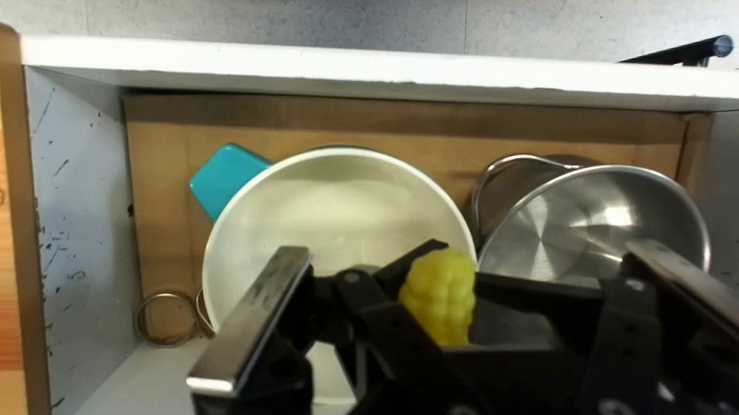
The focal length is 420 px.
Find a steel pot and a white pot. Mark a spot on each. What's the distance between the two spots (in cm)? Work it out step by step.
Steel pot: pixel (553, 230), depth ≈ 25.1 cm
White pot: pixel (335, 196), depth ≈ 24.6 cm
Offset across the image ≈ 13.1 cm
Depth offset = 25.1 − 24.6 = 0.5 cm
Straight-line distance = √(offset across the image² + depth offset²) = √(13.1² + 0.5²) = 13.1 cm
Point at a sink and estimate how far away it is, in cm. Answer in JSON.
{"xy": [369, 65], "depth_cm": 16.5}
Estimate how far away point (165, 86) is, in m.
0.22
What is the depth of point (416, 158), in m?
0.25
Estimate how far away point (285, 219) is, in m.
0.24
